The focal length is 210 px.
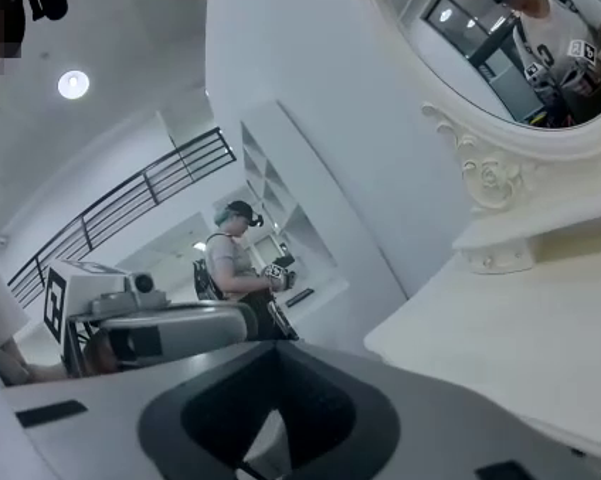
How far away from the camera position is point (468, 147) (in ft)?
1.384

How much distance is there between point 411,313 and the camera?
506mm

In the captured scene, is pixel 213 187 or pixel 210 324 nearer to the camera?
pixel 210 324

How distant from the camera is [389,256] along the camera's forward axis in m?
1.104

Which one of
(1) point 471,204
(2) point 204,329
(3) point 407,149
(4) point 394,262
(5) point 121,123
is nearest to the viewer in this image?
(2) point 204,329

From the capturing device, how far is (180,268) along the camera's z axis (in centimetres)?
366.0

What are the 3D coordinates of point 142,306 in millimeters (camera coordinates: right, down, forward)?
(-131, 57, 147)

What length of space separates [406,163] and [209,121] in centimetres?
393.7

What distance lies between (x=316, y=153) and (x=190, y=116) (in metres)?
3.563

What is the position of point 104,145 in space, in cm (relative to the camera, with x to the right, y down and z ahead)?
(-365.7, -179.8, 285.3)

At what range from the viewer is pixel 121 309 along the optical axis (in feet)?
0.425

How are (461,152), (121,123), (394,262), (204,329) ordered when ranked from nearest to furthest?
(204,329) < (461,152) < (394,262) < (121,123)

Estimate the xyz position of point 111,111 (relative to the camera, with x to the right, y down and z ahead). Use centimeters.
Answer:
(-315.7, -220.3, 246.4)

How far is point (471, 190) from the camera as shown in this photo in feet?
1.558

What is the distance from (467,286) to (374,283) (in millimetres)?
677

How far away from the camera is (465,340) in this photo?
1.019ft

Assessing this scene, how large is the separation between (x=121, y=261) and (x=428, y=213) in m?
3.766

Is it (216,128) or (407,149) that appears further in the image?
(216,128)

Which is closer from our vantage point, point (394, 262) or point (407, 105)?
point (407, 105)

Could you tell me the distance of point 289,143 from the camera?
45.20 inches

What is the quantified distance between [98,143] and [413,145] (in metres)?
4.814

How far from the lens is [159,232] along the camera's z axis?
282.4cm

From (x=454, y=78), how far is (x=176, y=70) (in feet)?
13.774
